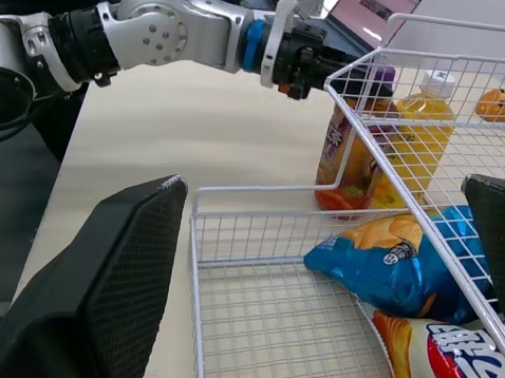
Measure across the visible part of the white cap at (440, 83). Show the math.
Actual span ≈ 2.9 cm
Edges: (424, 77), (454, 88)
Span in pixels = √((454 − 424)² + (88 − 77)²) = 32 px
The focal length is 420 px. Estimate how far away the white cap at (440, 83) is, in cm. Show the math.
Distance = focal length × actual span ÷ span in pixels = 420 × 2.9 ÷ 32 = 38.1 cm
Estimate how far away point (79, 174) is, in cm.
39.8
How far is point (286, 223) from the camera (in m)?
0.407
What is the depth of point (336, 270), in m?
0.318
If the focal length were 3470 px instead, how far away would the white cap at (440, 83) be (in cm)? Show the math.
Distance = focal length × actual span ÷ span in pixels = 3470 × 2.9 ÷ 32 = 314.5 cm
